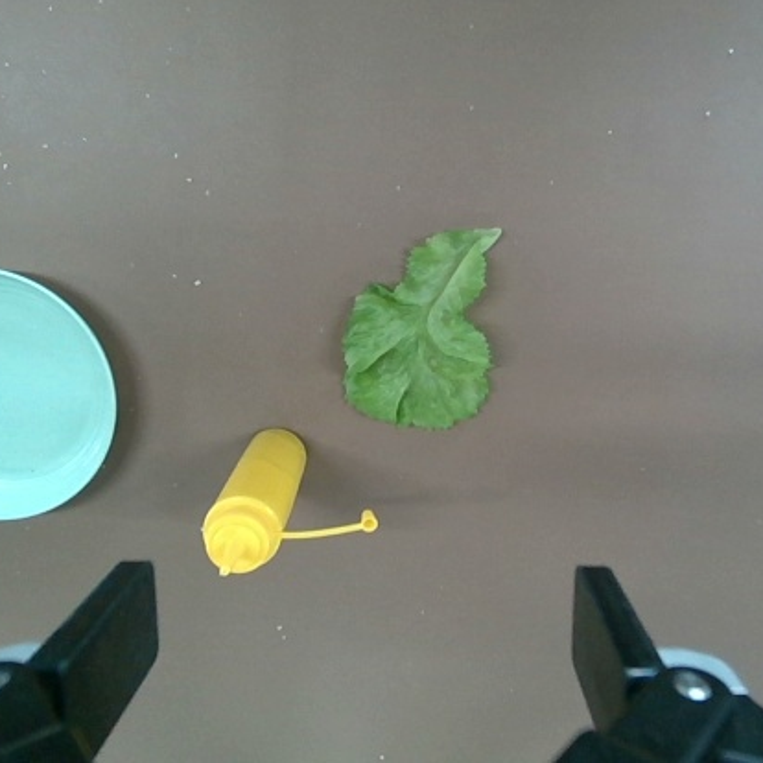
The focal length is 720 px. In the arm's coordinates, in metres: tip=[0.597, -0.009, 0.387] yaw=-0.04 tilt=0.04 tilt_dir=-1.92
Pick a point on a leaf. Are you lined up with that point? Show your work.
Leaf: at (417, 356)
Where the gripper would land: (406, 327)
Offset right in the picture ≈ 0.008 m
Offset up in the picture ≈ -0.023 m
Picture right, in the arm's axes = (cos(yaw), sin(yaw)) = (cos(-0.04), sin(-0.04)) = (0.999, -0.040)
Picture up, in the arm's axes = (-sin(yaw), cos(yaw)) = (0.040, 0.999)
Move = offset right * picture right + offset up * picture up = 0.008 * (0.999, -0.040) + (-0.023) * (0.040, 0.999) = (0.007, -0.023) m
Target = tip + move = (0.597, -0.009) + (0.007, -0.023) = (0.604, -0.032) m
Distance to move = sqrt(0.007^2 + (-0.023)^2) = 0.024 m
Lined up (within 0.02 m)? 0.024 >= 0.02, so no
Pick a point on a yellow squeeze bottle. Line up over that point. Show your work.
Yellow squeeze bottle: at (244, 524)
Where the gripper would land: (406, 327)
Offset right in the picture ≈ -0.094 m
Offset up in the picture ≈ -0.096 m
Picture right, in the arm's axes = (cos(yaw), sin(yaw)) = (cos(-0.04), sin(-0.04)) = (0.999, -0.040)
Picture up, in the arm's axes = (-sin(yaw), cos(yaw)) = (0.040, 0.999)
Move = offset right * picture right + offset up * picture up = -0.094 * (0.999, -0.040) + (-0.096) * (0.040, 0.999) = (-0.098, -0.092) m
Target = tip + move = (0.597, -0.009) + (-0.098, -0.092) = (0.499, -0.101) m
Distance to move = sqrt((-0.098)^2 + (-0.092)^2) = 0.134 m
Lined up already (within 0.02 m)? 0.134 >= 0.02, so no
